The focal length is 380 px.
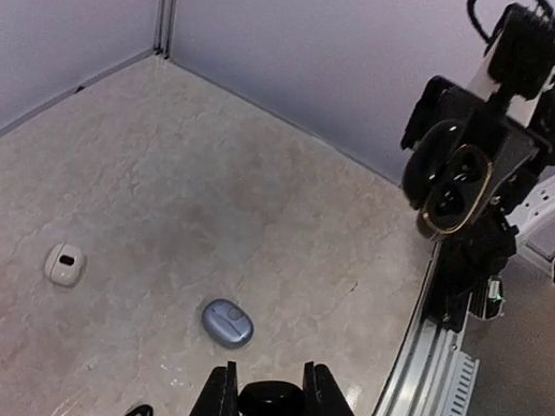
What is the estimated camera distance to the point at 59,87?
24.84 inches

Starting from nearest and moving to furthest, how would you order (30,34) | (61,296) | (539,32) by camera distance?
(539,32) < (61,296) < (30,34)

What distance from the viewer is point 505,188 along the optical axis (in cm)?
23.0

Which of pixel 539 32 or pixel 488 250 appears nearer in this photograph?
pixel 539 32

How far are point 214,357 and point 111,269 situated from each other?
168 mm

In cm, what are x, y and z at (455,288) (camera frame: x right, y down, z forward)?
(27.4, 12.6, 53.3)

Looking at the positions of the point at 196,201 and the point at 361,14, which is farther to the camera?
the point at 361,14

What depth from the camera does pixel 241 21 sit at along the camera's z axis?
28.04 inches

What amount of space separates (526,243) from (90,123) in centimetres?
87.8

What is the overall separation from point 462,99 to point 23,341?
0.482m

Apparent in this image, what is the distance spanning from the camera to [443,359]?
470mm

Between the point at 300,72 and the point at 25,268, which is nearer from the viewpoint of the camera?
the point at 25,268

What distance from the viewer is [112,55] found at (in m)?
0.713

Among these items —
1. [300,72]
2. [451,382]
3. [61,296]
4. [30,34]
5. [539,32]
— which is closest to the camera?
[539,32]

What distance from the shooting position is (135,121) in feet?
2.045

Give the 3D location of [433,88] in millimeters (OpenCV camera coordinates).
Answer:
(107, -81, 236)

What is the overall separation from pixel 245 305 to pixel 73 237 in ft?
0.800

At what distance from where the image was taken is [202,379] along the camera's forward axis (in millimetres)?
387

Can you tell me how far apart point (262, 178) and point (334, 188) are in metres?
0.124

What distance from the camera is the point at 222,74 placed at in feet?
2.674

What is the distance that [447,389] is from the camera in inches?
17.32

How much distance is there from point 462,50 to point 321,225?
377mm

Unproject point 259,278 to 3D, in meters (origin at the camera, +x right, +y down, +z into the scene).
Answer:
(-0.024, 0.092, 0.490)
